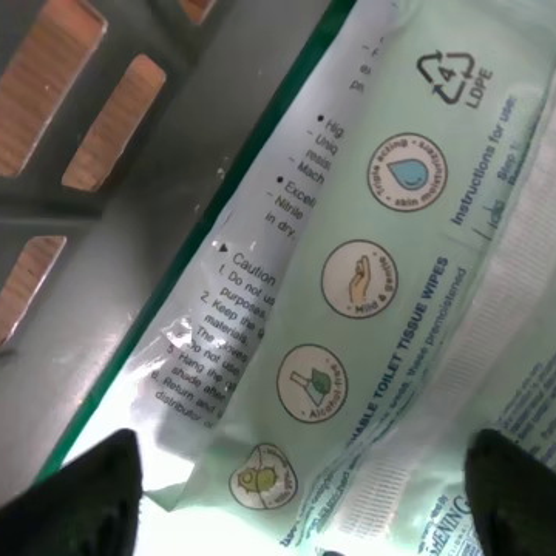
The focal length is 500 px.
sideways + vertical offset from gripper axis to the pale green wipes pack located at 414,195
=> 2.1 centimetres right, 4.6 centimetres up
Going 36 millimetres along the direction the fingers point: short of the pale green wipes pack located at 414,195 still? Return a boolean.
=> false
